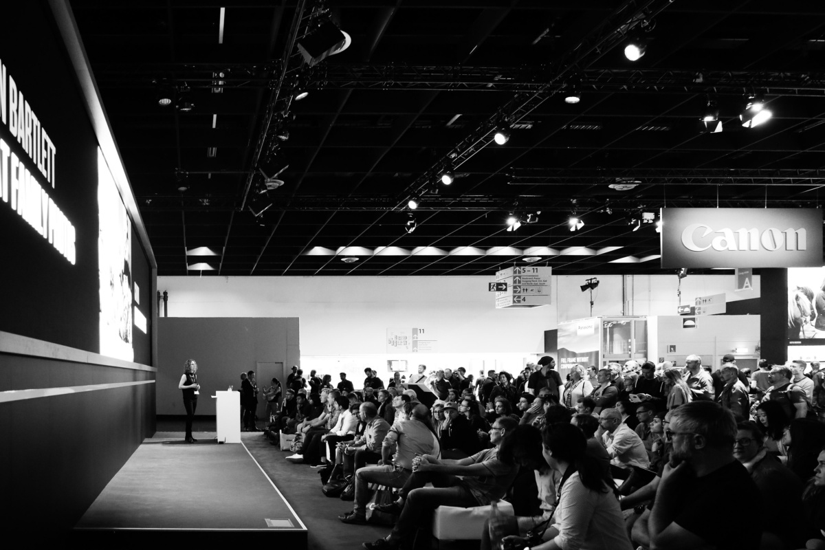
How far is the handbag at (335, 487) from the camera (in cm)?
932.0
